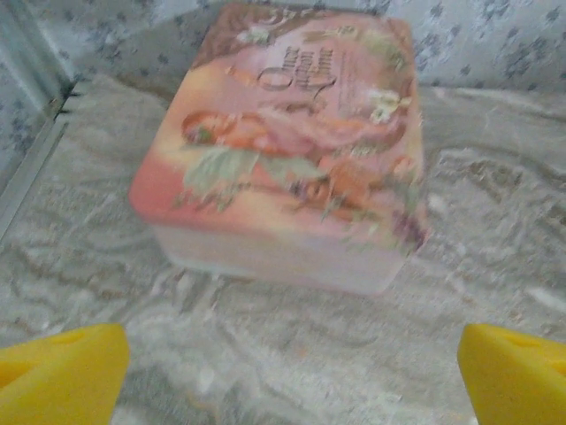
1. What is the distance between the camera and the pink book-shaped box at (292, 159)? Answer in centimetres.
22.1 centimetres.
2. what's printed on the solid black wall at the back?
the wall isn't solid black, it's pale with a bluish floral pattern.
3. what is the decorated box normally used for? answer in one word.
storage
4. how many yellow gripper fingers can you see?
there are two yellow gripper fingers.
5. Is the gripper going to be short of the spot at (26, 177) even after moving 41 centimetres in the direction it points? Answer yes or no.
No.
